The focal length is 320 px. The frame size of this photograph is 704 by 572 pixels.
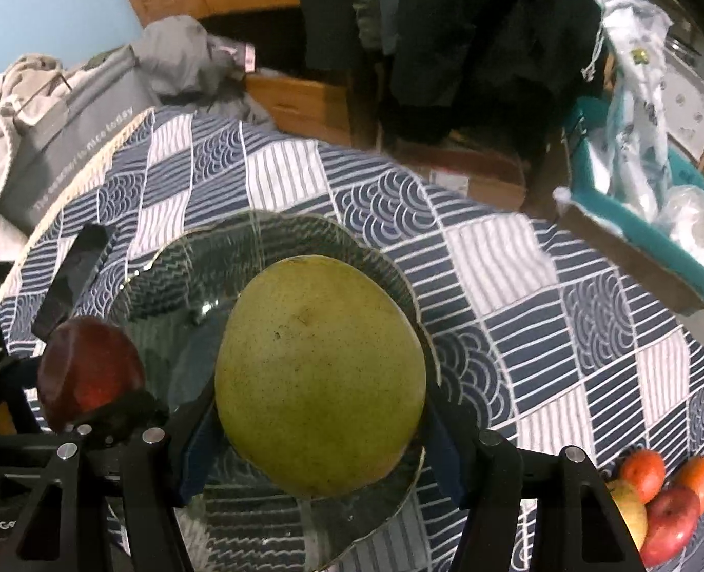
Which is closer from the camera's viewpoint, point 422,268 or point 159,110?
point 422,268

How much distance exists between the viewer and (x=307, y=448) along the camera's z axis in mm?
74

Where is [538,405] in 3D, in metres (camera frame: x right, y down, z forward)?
(0.123, 0.075, 0.170)

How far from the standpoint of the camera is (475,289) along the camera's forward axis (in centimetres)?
21.2

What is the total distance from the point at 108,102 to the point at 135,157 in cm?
14.1

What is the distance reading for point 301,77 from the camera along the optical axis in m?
0.653

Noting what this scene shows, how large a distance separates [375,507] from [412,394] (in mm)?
78

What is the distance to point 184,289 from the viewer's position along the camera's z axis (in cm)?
25.1

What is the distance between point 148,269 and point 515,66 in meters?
0.556

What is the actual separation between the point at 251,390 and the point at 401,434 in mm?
44

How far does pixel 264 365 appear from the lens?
7.5 centimetres

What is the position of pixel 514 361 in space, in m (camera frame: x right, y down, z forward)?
(0.105, 0.047, 0.179)

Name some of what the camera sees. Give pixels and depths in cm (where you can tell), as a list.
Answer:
- teal crate (644, 218)
- grey bag (74, 136): 30.2 cm
- big green pear (320, 373): 7.4 cm
- apple (90, 368): 10.9 cm

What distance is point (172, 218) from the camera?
280mm

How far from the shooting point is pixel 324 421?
0.242 feet

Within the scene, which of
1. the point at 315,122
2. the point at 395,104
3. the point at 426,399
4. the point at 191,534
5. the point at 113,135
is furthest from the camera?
the point at 315,122

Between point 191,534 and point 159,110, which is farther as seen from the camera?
point 159,110

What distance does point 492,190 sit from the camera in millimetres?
550
